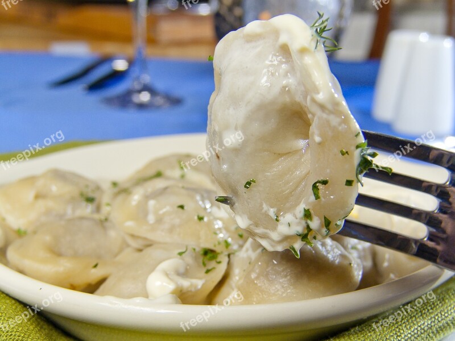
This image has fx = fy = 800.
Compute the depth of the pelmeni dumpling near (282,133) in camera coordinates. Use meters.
Roughly 0.177 meters from the viewpoint.
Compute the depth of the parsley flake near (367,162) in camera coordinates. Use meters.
Roughly 0.163 meters from the viewpoint.
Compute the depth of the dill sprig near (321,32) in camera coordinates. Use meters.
Roughly 0.163 meters from the viewpoint.
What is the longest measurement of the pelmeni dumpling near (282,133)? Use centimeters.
About 4.9 centimeters.
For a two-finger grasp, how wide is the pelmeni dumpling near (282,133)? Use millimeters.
Maybe 33 millimeters.
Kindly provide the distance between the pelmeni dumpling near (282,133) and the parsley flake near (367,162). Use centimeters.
Best guess: 2.2 centimeters.
